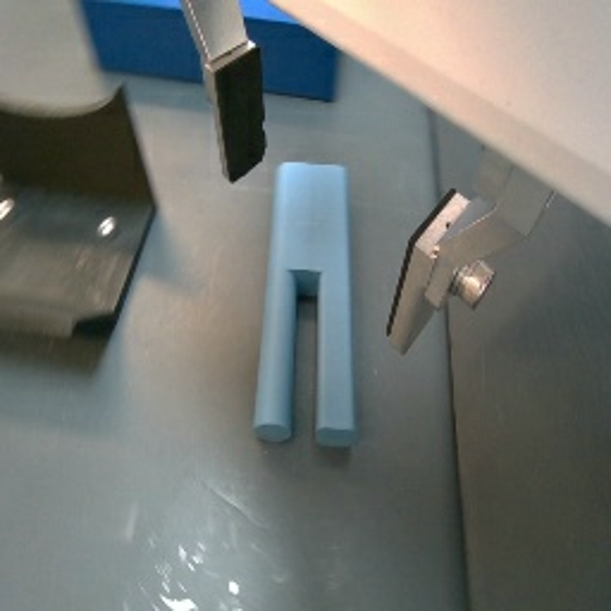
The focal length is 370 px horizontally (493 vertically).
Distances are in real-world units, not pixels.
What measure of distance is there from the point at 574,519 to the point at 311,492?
0.113m

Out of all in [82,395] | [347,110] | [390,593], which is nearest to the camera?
[390,593]

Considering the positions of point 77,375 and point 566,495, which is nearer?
point 566,495

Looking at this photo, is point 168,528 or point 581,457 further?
point 168,528

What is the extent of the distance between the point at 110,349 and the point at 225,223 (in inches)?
3.95

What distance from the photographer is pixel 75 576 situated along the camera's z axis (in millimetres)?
173

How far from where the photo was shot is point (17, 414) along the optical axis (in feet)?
0.675

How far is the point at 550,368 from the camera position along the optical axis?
0.574ft

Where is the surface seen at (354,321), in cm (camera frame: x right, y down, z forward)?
(3.6, 0.7, 23.7)

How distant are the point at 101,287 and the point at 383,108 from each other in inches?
10.17

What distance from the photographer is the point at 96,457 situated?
197mm

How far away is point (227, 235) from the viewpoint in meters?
0.266

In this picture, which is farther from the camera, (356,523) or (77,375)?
(77,375)

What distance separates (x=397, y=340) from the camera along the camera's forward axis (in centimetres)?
13.2

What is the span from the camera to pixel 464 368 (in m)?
0.209

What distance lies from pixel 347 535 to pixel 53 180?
0.866 ft

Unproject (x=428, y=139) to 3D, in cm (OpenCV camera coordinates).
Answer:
(11.2, -10.7, 31.8)

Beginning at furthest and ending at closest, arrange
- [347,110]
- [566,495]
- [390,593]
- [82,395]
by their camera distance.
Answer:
1. [347,110]
2. [82,395]
3. [390,593]
4. [566,495]

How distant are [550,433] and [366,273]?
0.126 metres

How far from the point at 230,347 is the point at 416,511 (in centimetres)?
12.4

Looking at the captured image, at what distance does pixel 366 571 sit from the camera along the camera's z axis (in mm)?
177

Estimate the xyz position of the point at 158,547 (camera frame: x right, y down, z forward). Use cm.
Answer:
(-6.8, 8.8, 17.9)

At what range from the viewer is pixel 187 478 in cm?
19.3
